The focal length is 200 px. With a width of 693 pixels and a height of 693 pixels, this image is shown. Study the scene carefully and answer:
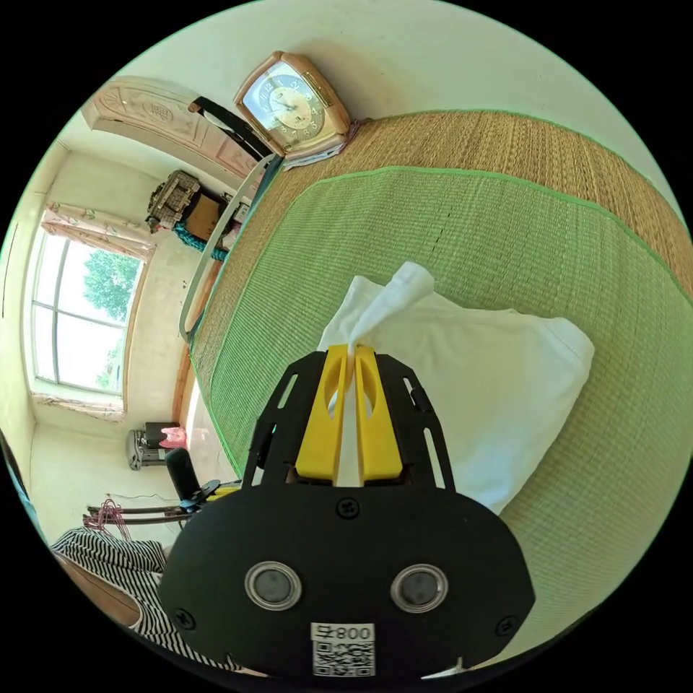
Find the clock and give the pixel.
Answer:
[289, 100]

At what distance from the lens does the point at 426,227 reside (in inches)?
10.29

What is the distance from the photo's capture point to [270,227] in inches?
21.89

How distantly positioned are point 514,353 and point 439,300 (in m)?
0.111

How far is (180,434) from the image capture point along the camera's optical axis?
8.331 feet

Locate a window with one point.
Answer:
[80, 318]

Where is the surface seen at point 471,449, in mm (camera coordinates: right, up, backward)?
(138, -109, -188)

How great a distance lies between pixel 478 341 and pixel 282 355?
346mm

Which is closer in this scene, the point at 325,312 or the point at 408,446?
the point at 408,446

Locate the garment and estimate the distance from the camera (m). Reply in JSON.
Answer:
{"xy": [499, 376], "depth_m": 0.184}

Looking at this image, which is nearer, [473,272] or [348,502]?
[348,502]

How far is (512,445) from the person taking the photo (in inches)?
6.37

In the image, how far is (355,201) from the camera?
35.6 centimetres

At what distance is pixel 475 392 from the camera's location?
0.645 feet

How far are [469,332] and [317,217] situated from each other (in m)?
0.427

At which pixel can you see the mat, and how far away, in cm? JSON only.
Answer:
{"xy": [505, 216], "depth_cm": 19.3}

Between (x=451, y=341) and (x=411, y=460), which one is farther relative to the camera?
(x=451, y=341)

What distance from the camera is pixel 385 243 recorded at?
0.985 ft

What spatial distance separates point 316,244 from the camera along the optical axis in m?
0.399

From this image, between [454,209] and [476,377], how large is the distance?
251mm

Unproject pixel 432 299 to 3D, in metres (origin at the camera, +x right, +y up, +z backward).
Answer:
(0.105, 0.067, -0.236)
